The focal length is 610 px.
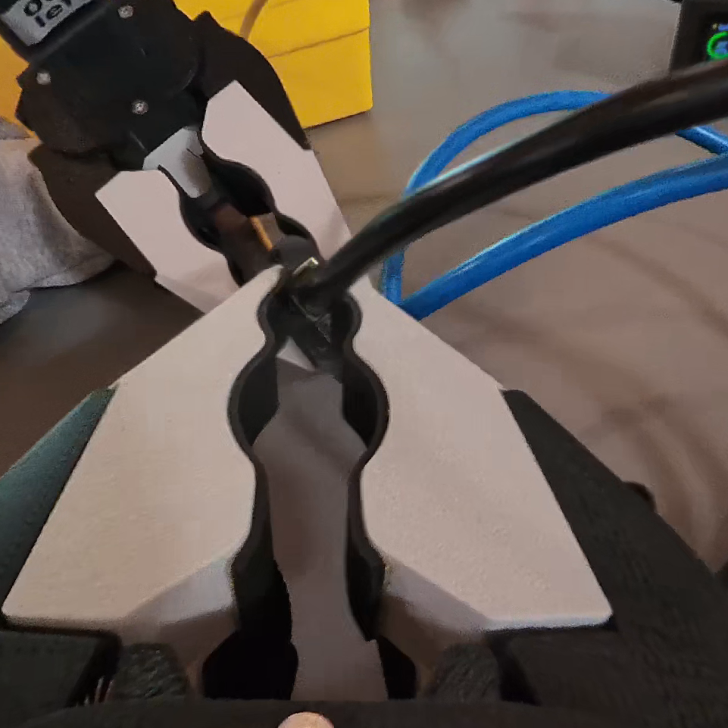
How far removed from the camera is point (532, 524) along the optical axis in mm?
78

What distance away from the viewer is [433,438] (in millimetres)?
89

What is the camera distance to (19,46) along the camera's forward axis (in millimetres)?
208

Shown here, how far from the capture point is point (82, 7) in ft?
0.69

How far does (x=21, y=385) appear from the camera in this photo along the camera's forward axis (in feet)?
0.86

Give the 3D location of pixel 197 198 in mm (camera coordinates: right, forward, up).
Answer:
(-71, 245, 70)

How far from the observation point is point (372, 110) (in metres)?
0.38

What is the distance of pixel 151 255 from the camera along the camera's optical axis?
20.8cm

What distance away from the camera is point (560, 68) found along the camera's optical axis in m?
0.38

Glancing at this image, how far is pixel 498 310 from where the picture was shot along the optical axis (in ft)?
0.83
